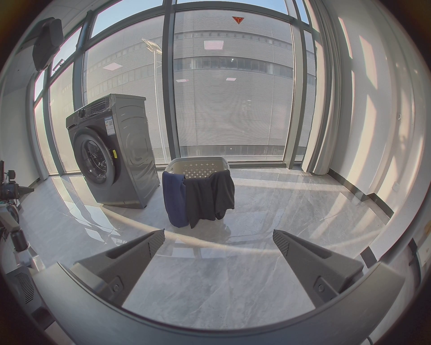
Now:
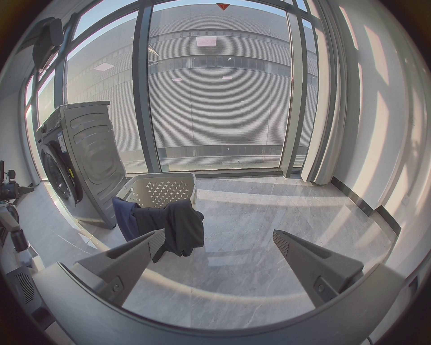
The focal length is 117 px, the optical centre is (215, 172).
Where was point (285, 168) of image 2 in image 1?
[288, 160]
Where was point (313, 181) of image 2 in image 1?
[312, 172]
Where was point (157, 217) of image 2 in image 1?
[203, 184]
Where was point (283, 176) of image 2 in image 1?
[287, 167]
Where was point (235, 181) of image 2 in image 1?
[246, 171]
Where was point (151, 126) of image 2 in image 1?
[175, 121]
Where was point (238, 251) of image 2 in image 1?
[257, 218]
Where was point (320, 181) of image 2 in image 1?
[318, 172]
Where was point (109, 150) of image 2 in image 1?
[145, 139]
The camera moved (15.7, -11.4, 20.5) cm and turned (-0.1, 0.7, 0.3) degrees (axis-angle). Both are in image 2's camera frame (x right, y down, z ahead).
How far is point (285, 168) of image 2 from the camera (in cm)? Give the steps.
In image 1: (288, 160)
Lens distortion: too large to triangulate
Depth by eye ≈ 121.8 cm
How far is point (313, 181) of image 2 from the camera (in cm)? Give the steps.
In image 1: (312, 172)
Lens distortion: too large to triangulate
Depth by eye ≈ 106.7 cm
